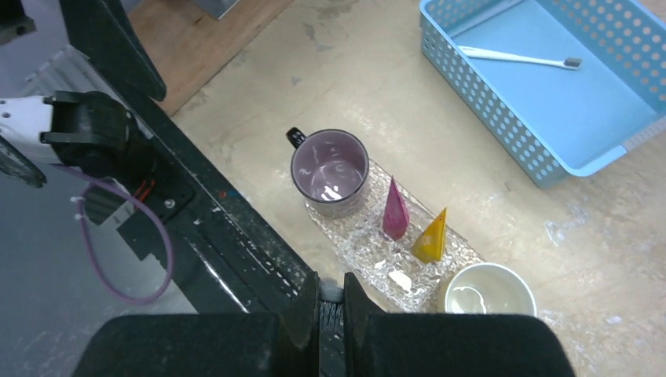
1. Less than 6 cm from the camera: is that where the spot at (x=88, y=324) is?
yes
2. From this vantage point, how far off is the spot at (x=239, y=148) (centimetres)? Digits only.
50.9
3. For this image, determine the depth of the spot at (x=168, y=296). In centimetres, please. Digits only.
44.8
